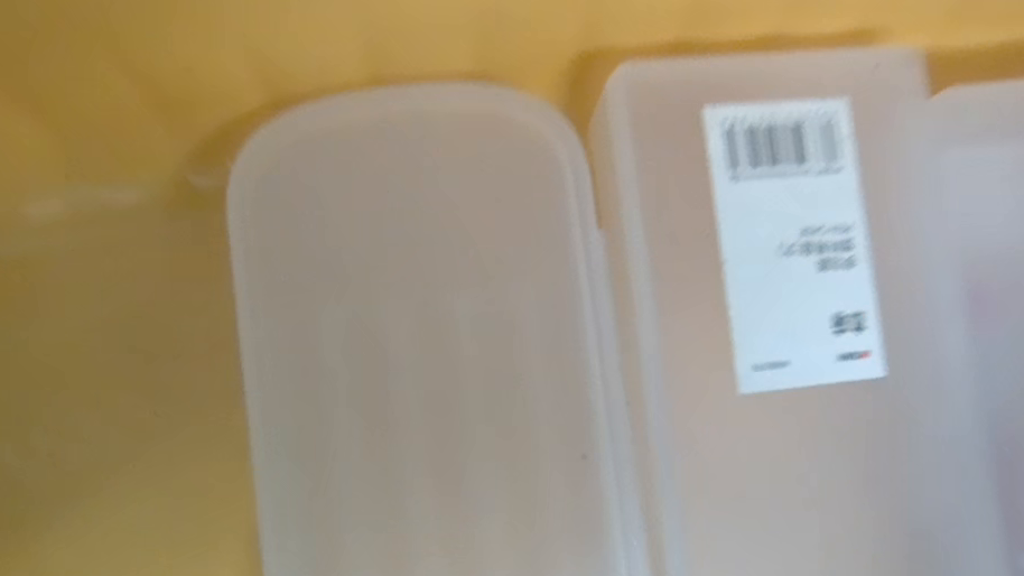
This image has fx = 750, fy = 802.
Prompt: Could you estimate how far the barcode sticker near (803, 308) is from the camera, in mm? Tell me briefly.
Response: The barcode sticker near (803, 308) sits 155 mm from the camera.

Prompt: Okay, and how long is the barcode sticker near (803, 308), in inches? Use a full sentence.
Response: End to end, the barcode sticker near (803, 308) spans about 2 in.

